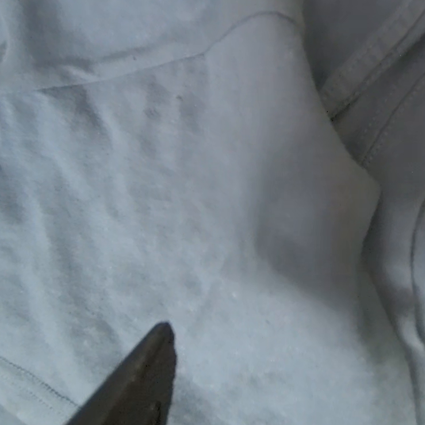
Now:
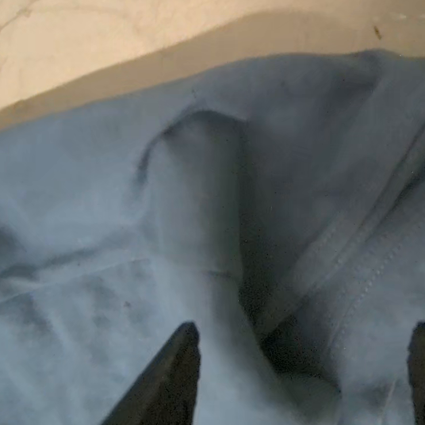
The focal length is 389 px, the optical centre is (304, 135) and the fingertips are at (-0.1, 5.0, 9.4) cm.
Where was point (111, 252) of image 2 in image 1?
[167, 47]
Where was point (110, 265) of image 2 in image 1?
[164, 61]
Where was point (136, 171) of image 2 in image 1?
out of view
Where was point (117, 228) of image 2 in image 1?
[174, 23]
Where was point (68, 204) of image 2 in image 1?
out of view
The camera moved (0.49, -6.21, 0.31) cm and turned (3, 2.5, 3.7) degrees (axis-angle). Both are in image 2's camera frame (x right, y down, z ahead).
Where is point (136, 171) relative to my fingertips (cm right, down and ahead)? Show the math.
Match in image 1: out of view, so can't triangulate
Depth by eye ≈ 14.3 cm
Right of the camera = (x - centre x) * depth / focal length = (136 - 304) * 14.3 / 389 = -6.2 cm
Down from the camera = (y - centre y) * depth / focal length = (171 - 135) * 14.3 / 389 = 1.3 cm
From the fingertips = (right, down, depth) - fingertips = (-6.2, 1.3, 14.3) - (-0.1, 5.0, 9.4) = (-6.1, -3.7, 4.9) cm
Between the fingers? no
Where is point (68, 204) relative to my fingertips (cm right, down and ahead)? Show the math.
Match in image 1: out of view, so can't triangulate
Depth by eye ≈ 15.0 cm
Right of the camera ≈ -9.1 cm
Down from the camera ≈ 2.5 cm
From the fingertips = (right, down, depth) - fingertips = (-9.1, 2.5, 15.0) - (-0.1, 5.0, 9.4) = (-9.0, -2.5, 5.6) cm
Between the fingers? no
